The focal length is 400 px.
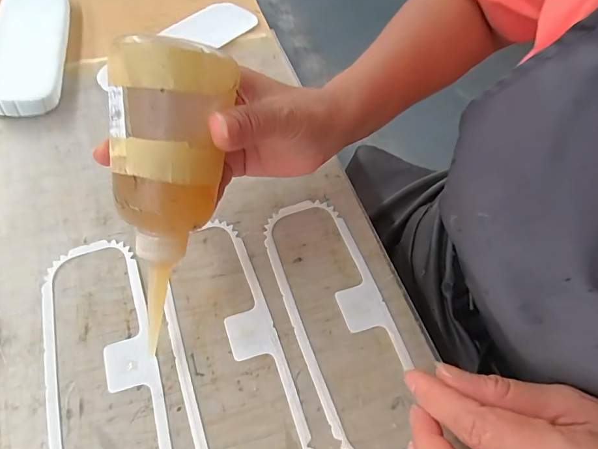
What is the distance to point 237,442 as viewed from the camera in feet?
0.769

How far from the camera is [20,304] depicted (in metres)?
0.263

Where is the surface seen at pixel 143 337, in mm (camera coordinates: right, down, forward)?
(-105, 76, 260)

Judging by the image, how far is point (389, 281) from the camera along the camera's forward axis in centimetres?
30.4

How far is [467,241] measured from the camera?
0.260m

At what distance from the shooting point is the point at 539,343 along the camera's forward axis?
0.230 meters

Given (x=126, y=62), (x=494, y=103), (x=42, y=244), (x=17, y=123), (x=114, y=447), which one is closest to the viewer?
(x=126, y=62)

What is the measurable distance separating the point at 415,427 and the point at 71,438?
199 mm

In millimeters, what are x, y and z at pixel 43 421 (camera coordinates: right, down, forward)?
(-155, 120, 227)

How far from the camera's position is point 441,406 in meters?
0.202

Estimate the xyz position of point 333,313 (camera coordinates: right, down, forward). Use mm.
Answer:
(24, 64, 287)

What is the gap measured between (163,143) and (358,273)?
0.175m

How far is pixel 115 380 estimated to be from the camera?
24.2 centimetres

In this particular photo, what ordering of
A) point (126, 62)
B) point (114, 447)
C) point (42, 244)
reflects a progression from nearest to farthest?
point (126, 62)
point (114, 447)
point (42, 244)

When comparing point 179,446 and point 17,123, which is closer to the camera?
point 179,446

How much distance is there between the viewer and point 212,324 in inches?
10.76

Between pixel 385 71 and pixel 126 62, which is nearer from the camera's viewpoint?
pixel 126 62

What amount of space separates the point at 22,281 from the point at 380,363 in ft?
0.845

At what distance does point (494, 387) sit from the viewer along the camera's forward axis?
0.698 ft

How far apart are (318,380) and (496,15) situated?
30.6 cm

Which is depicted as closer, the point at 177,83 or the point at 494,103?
the point at 177,83

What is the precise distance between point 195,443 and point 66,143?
0.893ft

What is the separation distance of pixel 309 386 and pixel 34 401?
0.172 metres
